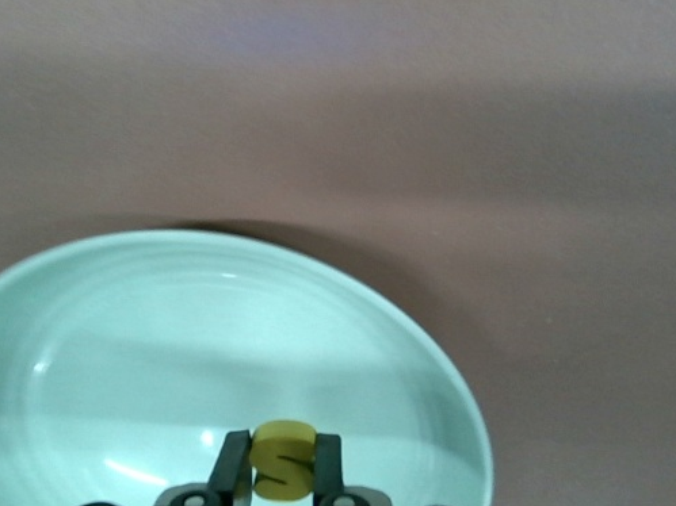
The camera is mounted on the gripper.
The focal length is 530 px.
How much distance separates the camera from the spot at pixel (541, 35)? Seen from the camera, the spot at pixel (541, 35) lies at a depth of 14.5 cm.
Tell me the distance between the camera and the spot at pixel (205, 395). From the viewpoint of this photo, the spot at pixel (205, 395) is 18.9 cm away.
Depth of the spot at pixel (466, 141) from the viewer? From where the picture was taken, the spot at pixel (466, 141) is about 15.6 cm away.
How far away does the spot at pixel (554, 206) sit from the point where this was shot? Measured from the camera, the spot at pixel (554, 206) is 16.3 cm away.
